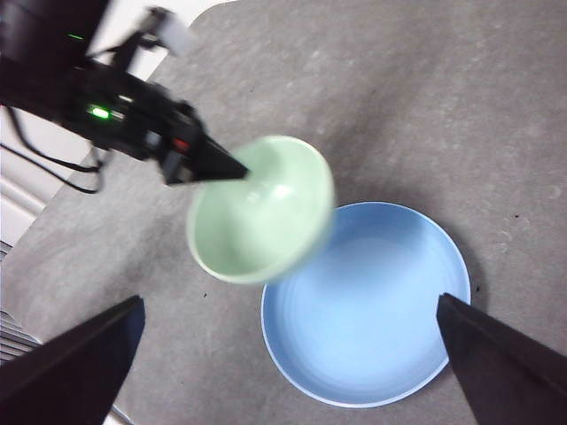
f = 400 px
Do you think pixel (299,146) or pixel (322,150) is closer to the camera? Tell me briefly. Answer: Pixel (299,146) is nearer.
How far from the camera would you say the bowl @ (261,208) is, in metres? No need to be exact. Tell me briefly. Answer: It's about 0.41 m away.
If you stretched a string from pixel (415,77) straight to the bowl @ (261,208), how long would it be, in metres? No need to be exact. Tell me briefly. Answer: Roughly 0.29 m.
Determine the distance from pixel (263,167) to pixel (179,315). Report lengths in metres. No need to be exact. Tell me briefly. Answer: About 0.22 m.
